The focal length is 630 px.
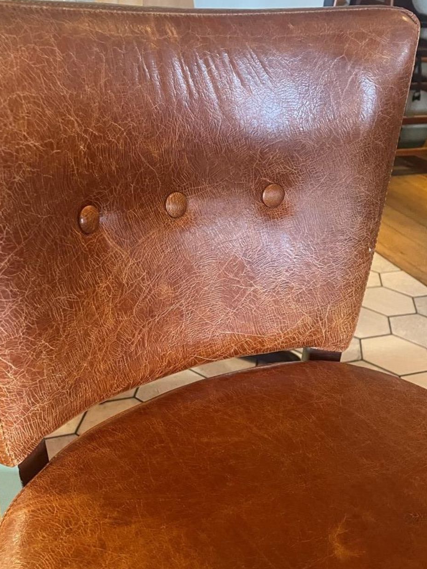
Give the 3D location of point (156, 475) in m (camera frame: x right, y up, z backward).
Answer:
(-0.06, -0.19, -0.62)

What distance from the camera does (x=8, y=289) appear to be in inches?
21.4

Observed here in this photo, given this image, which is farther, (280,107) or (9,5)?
(280,107)

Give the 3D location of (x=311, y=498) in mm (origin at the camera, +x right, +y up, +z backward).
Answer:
(94, -206, -604)

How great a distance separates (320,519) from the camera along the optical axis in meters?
0.58

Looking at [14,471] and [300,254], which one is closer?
[14,471]

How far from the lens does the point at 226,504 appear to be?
1.93 ft

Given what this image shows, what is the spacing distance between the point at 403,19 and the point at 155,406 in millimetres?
521

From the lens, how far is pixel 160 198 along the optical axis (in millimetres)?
657

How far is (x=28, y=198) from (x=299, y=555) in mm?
391

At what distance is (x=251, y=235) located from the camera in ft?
2.39

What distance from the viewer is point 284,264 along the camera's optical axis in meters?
0.75

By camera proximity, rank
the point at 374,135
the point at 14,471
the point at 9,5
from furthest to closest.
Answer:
the point at 374,135, the point at 14,471, the point at 9,5

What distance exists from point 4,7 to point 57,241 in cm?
20

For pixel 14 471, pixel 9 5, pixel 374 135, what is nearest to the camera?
pixel 9 5

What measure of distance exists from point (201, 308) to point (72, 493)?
246mm

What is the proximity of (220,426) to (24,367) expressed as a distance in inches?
9.1

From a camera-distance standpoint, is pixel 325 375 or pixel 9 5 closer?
pixel 9 5

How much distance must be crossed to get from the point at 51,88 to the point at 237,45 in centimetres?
21

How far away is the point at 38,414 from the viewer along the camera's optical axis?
596 millimetres

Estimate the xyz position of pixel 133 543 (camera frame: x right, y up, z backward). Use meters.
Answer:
(-0.07, -0.23, -0.54)

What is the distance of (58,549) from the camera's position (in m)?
0.54

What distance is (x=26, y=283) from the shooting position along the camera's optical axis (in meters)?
0.56
